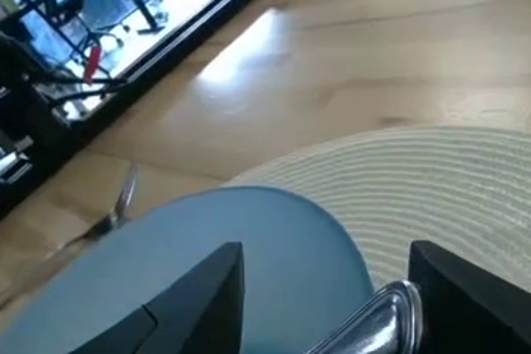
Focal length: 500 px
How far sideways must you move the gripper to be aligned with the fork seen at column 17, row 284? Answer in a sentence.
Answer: The side offset from the fingertips to the fork seen at column 17, row 284 works out to 22.0 cm left.
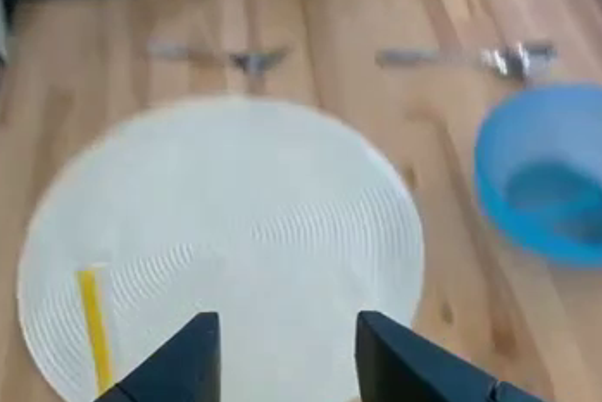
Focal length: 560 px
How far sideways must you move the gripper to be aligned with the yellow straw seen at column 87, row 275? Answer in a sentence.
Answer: The side offset from the fingertips to the yellow straw seen at column 87, row 275 works out to 15.6 cm left.
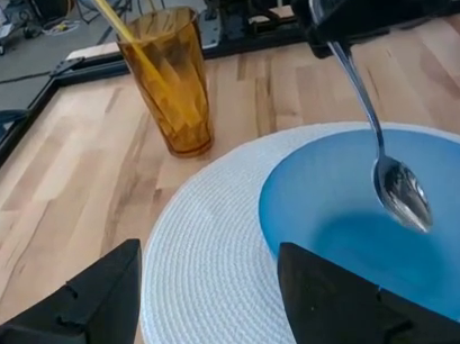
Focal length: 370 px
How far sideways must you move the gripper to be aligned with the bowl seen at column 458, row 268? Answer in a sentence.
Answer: The side offset from the fingertips to the bowl seen at column 458, row 268 works out to 19.4 cm right.
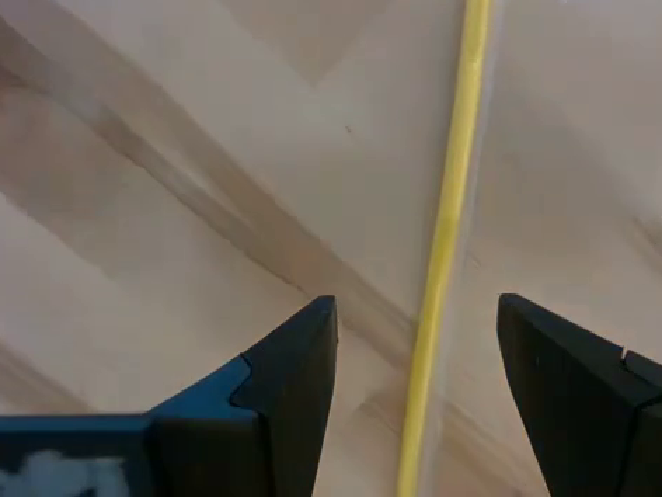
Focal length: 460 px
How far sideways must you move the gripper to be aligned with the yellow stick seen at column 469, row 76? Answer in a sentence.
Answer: The side offset from the fingertips to the yellow stick seen at column 469, row 76 works out to 1.2 cm right.
